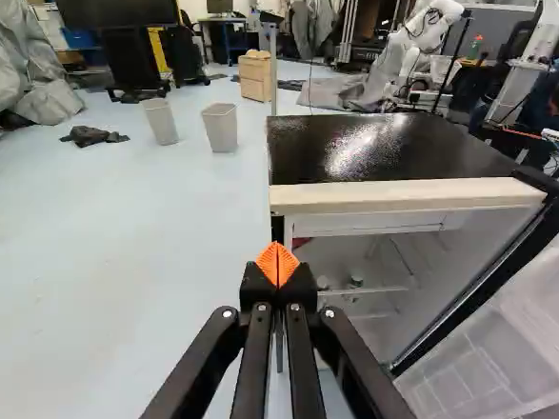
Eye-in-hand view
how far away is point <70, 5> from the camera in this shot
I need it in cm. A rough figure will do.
roughly 298 centimeters
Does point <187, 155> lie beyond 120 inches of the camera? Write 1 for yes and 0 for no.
0
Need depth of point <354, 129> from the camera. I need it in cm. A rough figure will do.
roughly 54 centimeters
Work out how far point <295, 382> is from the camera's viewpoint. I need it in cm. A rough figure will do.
roughly 9 centimeters
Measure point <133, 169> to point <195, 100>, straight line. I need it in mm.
roughly 2424 millimeters
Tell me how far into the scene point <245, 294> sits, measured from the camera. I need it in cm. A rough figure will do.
roughly 14 centimeters
